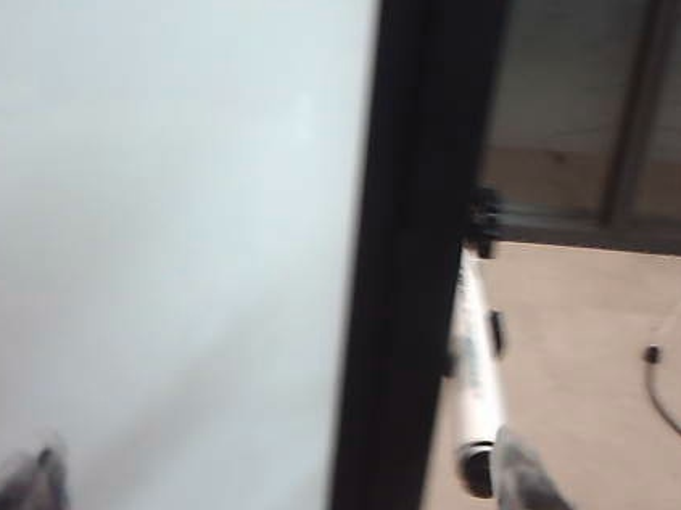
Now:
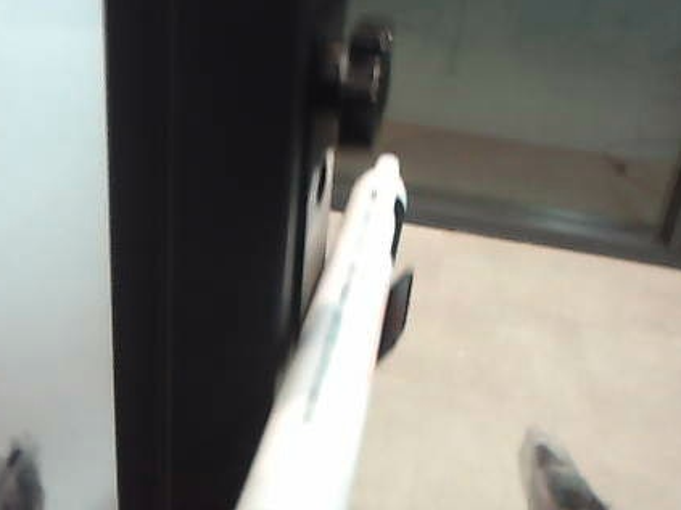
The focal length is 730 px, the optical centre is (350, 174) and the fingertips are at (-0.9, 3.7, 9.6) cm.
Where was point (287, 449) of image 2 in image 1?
[474, 411]
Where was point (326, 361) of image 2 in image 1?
[474, 367]
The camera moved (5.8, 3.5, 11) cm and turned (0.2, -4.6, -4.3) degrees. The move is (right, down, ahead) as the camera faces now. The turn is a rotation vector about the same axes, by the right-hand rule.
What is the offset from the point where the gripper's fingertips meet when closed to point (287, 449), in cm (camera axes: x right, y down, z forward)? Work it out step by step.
Match in image 1: (474, 411)
Lens distortion: small
Without the rotation = (474, 411) rotated by (-0.2, 4.6, 4.3) degrees = (517, 429)
Disparity in x = 517 − 287 = 230 px
Pixels from centre = 517 − 350 = 167 px
Depth = (focal length × move right − pixels from centre × move ahead) / disparity = (730 × 5.8 − 167 × 11) / 230 = (4234 − 1837) / 230 = 2397 / 230 = 10.4 cm
Right of the camera = (x − centre x) × depth / focal length = (287 − 350) × 10.4 / 730 = -0.9 cm
Down from the camera = (y − centre y) × depth / focal length = (449 − 174) × 10.4 / 730 = 3.9 cm
From the fingertips = (right, down, depth) − fingertips = (-0.9, 3.9, 10.4) − (-0.9, 3.7, 9.6) = (0.0, 0.2, 0.8) cm
Between the fingers? maybe
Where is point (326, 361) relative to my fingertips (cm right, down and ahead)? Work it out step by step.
Match in image 1: (474, 367)
Lens distortion: small
Without the rotation = (474, 367) rotated by (-0.2, 4.6, 4.3) degrees = (520, 384)
Disparity in x = 520 − 326 = 194 px
Pixels from centre = 520 − 350 = 170 px
Depth = (focal length × move right − pixels from centre × move ahead) / disparity = (730 × 5.8 − 170 × 11) / 194 = (4234 − 1870) / 194 = 2364 / 194 = 12.2 cm
Right of the camera = (x − centre x) × depth / focal length = (326 − 350) × 12.2 / 730 = -0.4 cm
Down from the camera = (y − centre y) × depth / focal length = (361 − 174) × 12.2 / 730 = 3.1 cm
From the fingertips = (right, down, depth) − fingertips = (-0.4, 3.1, 12.2) − (-0.9, 3.7, 9.6) = (0.5, -0.6, 2.6) cm
Between the fingers? no
